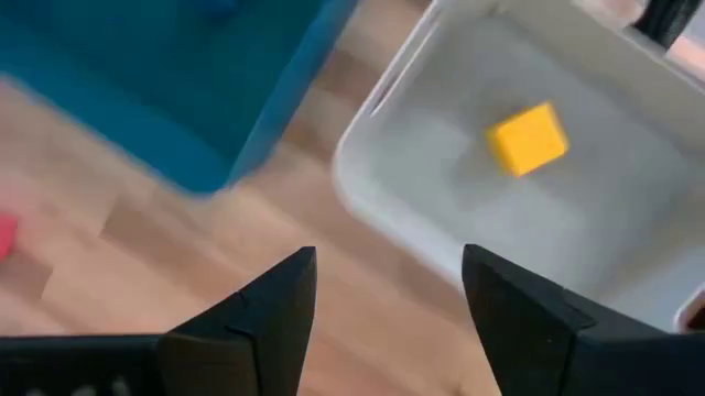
> Before grasping the white bin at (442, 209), does the gripper need to go left? (yes/no)
No.
> Compared with the jaws, is the yellow block on the left or the right?
To bring the tool in line with the yellow block, nudge it right.
> What is the remaining forward travel for the fingers to reach the yellow block? Report lengths in inches.
The approach-axis offset between the TCP and the yellow block is 4.0 inches.
> What's the remaining forward stroke to the white bin? Report lengths in inches.
The forward offset of the white bin from the gripper's fingertips along the approach axis is 5.0 inches.
